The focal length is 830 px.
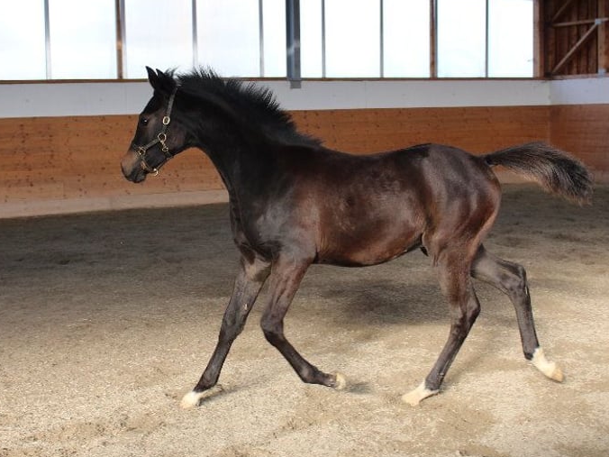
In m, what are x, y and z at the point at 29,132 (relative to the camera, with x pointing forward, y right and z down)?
(13.60, -4.49, -1.57)

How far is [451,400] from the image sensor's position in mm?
4258

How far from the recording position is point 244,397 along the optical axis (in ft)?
14.5

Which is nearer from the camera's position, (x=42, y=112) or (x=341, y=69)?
(x=42, y=112)

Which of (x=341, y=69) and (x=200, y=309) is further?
(x=341, y=69)

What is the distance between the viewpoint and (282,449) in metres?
3.69

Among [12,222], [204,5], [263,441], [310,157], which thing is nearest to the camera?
[263,441]

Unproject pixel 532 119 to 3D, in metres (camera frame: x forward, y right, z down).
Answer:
(18.05, 5.00, -2.39)

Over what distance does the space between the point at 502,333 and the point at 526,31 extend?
14.5 metres

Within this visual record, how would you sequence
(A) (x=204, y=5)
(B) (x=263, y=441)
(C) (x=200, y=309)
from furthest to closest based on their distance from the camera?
(A) (x=204, y=5)
(C) (x=200, y=309)
(B) (x=263, y=441)

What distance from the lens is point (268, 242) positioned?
4310mm

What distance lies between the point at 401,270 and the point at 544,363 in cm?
337

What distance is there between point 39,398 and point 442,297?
3375 mm

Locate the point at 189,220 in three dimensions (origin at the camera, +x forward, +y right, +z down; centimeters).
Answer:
(1219, -168, -12)

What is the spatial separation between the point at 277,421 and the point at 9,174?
1056 centimetres

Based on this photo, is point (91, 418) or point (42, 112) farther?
point (42, 112)

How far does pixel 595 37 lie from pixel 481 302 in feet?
43.7

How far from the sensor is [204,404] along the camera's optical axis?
4.34 metres

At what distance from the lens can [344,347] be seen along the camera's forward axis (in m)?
5.31

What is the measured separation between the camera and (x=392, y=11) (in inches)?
666

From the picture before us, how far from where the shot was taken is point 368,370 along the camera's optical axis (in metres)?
4.80

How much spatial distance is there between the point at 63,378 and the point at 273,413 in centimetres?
141

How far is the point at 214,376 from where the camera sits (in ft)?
14.4
